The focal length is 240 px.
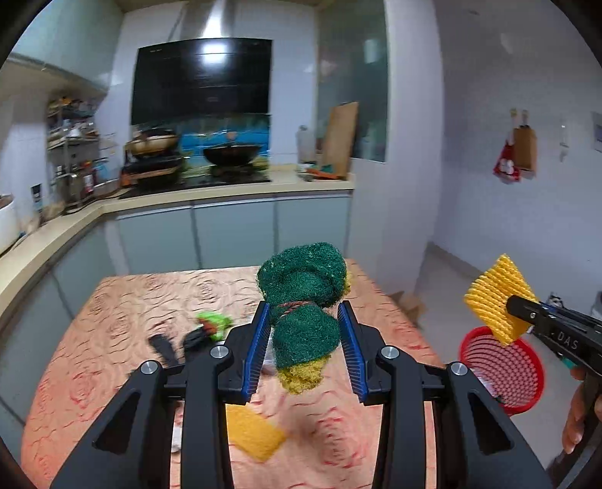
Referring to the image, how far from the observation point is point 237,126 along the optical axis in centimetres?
130.7

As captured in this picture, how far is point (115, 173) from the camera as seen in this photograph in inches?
40.41

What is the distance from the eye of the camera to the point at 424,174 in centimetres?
90.5

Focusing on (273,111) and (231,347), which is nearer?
(231,347)

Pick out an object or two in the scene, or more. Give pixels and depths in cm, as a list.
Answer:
- kitchen counter (187, 195): 87.3 cm

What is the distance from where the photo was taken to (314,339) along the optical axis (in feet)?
0.329

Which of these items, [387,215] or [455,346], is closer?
[387,215]

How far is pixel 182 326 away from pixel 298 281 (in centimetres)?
32.2

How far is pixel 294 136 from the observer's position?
4.768 feet

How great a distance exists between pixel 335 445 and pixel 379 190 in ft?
3.026

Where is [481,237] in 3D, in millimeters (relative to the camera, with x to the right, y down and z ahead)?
(1608, -76, 1651)

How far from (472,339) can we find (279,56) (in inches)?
67.41

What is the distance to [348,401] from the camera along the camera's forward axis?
0.234 meters

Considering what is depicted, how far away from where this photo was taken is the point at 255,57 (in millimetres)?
1062

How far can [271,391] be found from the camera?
0.814ft

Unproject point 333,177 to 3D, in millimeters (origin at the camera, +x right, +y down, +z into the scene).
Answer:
(163, -334, 1133)

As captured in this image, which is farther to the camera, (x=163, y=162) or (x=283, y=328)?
(x=163, y=162)

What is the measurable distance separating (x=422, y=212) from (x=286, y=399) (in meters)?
1.001
